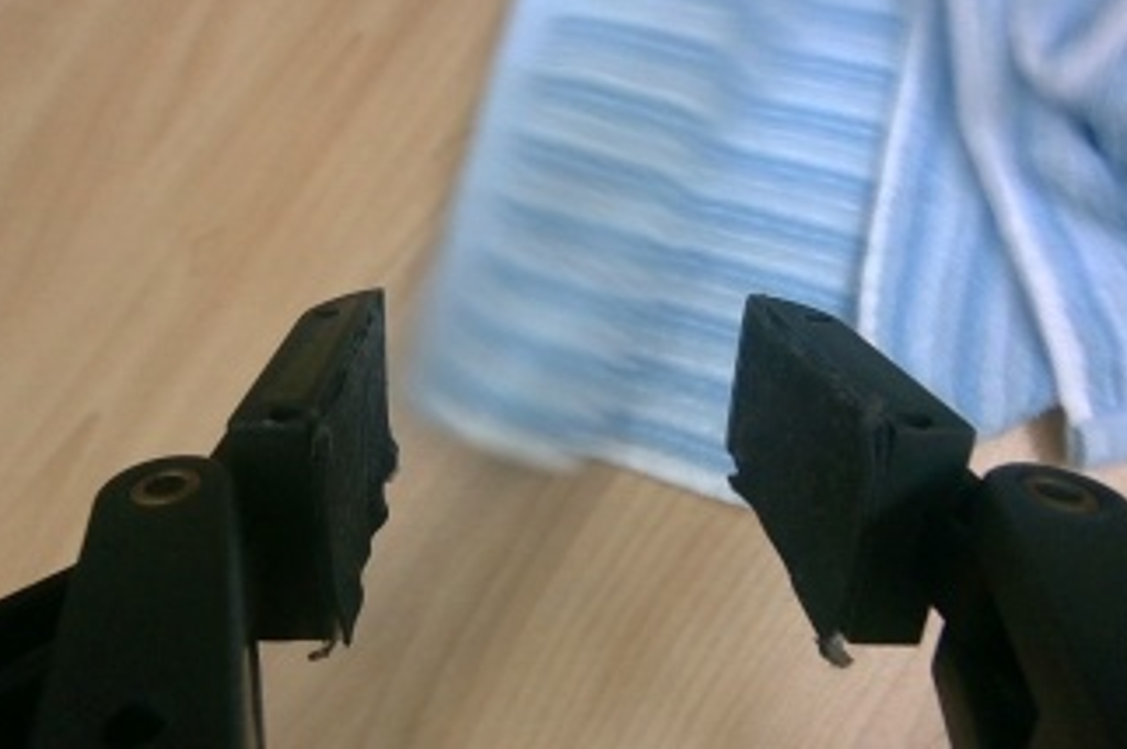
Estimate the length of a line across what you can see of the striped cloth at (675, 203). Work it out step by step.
Physical size ≈ 16.6 cm
Edges: (456, 203), (988, 203)
Size in pixels = 988 - 456 = 532 px
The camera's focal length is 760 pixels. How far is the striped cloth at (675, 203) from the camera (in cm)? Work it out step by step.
Distance from the camera = focal length × physical size / size in pixels = 760 × 16.6 / 532 = 23.7 cm
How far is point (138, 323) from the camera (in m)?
0.285
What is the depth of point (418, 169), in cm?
27.0
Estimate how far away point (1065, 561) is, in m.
0.061
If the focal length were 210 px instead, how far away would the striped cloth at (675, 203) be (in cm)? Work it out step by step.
Distance from the camera = focal length × physical size / size in pixels = 210 × 16.6 / 532 = 6.6 cm
